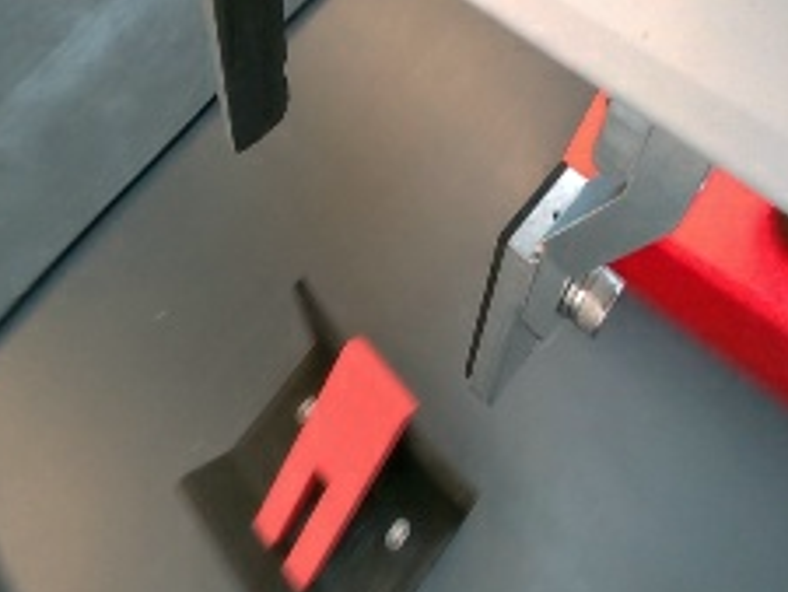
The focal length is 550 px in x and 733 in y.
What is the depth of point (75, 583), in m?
0.330
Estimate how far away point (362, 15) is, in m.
0.421
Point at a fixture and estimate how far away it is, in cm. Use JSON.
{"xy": [379, 572], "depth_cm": 30.4}
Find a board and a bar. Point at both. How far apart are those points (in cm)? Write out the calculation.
Board: pixel (733, 271), depth ≈ 28.1 cm
Bar: pixel (337, 457), depth ≈ 27.5 cm
Difference in the image plane ≈ 21.7 cm
Depth difference = 28.1 - 27.5 = 0.6 cm
Straight-line distance = √(difference in the image plane² + depth difference²) = √(21.7² + 0.6²) = 21.7 cm
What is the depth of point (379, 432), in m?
0.262
